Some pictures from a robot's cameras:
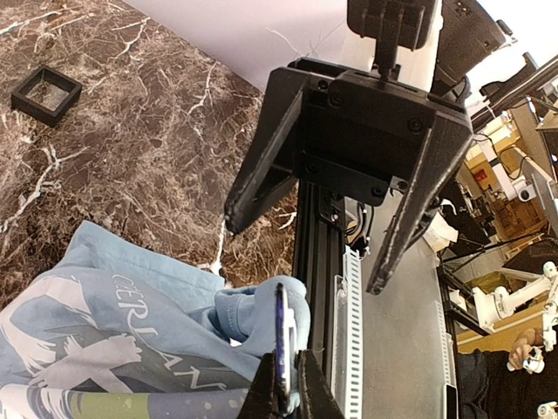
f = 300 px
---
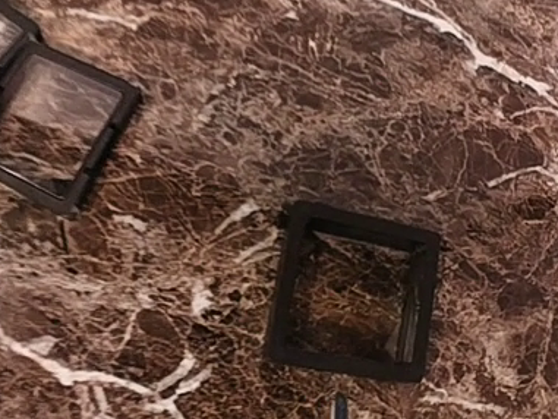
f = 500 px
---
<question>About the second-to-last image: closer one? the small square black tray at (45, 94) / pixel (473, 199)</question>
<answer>the small square black tray at (45, 94)</answer>
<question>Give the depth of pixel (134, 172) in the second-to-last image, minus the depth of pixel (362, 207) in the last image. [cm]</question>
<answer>8.6 centimetres</answer>
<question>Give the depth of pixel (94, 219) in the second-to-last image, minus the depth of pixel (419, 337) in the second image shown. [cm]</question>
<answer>6.0 centimetres</answer>
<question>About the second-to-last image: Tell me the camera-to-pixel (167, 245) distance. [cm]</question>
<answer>31.1 centimetres</answer>
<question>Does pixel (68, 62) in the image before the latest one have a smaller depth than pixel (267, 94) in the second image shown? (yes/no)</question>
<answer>no</answer>
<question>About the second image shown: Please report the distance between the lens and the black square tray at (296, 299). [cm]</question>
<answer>22.3 centimetres</answer>
